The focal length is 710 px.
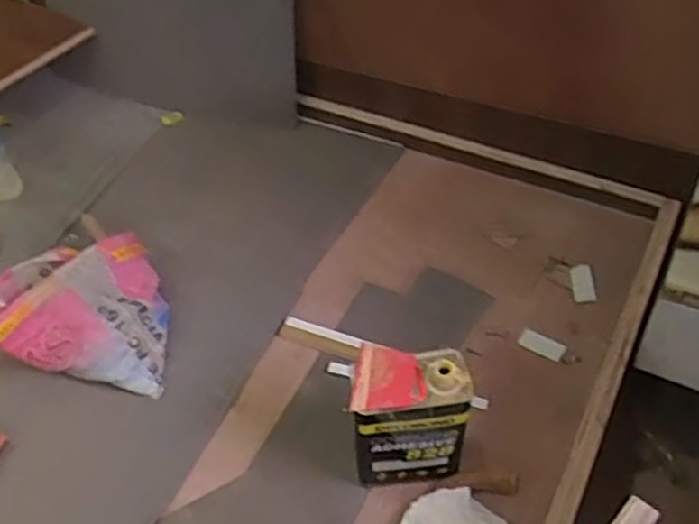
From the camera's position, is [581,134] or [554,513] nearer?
[554,513]

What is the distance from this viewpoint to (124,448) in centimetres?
118.1

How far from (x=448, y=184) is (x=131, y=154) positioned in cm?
73.7

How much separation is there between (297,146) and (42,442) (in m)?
0.861

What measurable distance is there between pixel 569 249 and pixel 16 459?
1090mm

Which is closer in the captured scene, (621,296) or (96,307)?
(96,307)

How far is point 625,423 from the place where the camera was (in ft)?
4.714

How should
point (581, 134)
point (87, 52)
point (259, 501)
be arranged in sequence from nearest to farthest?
point (259, 501) → point (581, 134) → point (87, 52)

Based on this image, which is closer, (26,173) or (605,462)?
(605,462)

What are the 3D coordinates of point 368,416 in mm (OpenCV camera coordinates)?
(26, 211, 976)

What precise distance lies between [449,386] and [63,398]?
2.291 ft

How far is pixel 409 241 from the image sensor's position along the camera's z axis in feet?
4.720

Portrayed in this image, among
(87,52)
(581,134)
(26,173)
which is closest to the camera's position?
(581,134)

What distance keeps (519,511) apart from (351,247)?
0.575 meters

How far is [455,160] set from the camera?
1.575 m

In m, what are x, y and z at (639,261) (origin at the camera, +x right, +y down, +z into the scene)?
(0.577, -0.002, 1.430)

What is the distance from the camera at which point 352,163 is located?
1.663 m

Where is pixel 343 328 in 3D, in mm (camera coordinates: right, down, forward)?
(-12, 127, 1362)

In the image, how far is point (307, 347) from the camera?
4.308 feet

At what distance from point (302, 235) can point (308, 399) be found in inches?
18.09

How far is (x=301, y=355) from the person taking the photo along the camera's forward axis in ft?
4.300

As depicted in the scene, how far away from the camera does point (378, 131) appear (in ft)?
5.362

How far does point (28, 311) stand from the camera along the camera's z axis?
1.202m
